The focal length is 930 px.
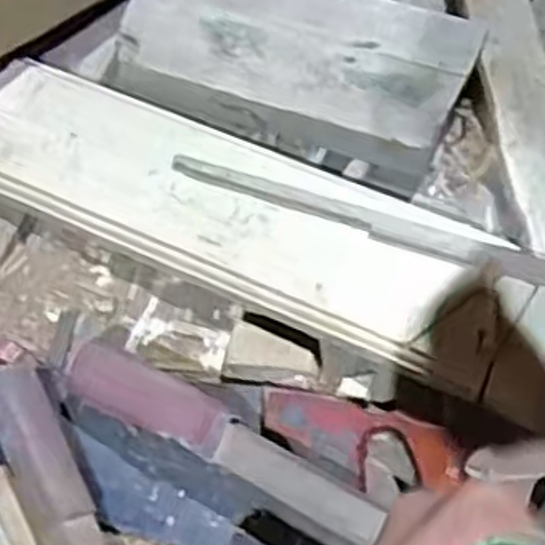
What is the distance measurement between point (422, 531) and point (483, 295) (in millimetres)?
370

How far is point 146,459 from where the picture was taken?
1.919ft

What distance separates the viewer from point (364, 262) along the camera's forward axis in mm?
593

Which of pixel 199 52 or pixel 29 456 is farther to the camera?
pixel 199 52

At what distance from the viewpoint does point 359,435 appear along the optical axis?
0.570 meters

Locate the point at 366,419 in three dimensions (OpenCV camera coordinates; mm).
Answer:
(58, 91, 573)

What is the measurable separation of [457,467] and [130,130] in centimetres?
32.6

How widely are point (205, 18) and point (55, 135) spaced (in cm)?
13.5

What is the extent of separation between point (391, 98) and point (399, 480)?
0.842 feet

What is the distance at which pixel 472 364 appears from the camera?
558 mm

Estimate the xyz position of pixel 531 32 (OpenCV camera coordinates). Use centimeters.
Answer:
(20.0, -18.5, 71.2)

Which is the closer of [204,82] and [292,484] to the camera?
[292,484]

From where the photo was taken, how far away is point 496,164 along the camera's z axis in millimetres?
655

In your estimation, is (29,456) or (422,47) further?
(422,47)

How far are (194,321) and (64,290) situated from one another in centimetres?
9.3

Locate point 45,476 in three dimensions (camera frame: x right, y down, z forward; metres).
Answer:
(-0.131, 0.119, 0.551)

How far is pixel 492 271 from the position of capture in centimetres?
57.6

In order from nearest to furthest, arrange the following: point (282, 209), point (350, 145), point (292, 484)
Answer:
1. point (292, 484)
2. point (282, 209)
3. point (350, 145)

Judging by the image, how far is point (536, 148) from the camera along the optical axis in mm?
658

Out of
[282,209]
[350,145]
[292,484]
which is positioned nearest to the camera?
[292,484]

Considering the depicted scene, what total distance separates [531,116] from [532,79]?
3.7 centimetres

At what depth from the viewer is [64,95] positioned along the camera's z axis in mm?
687

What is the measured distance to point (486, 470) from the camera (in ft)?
1.878
